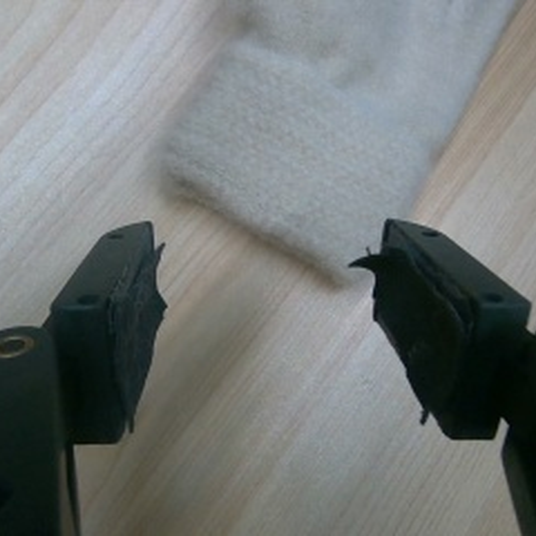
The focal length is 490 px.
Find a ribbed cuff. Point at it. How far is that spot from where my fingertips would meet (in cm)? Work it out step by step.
Where the fingertips would meet: at (280, 295), depth ~ 11.2 cm
Ribbed cuff: at (289, 168), depth ~ 14.1 cm
Forward = object depth - fingertip depth = 14.1 - 11.2 = 2.9 cm
Right of the fingertips ~ 0.5 cm
Down from the fingertips ~ -3.5 cm
Distance = sqrt(forward**2 + right**2 + down**2) = sqrt(2.9**2 + 0.5**2 + (-3.5)**2) = 4.6 cm
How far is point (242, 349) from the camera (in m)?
0.144
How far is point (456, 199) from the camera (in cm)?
16.6
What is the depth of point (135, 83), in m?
0.155
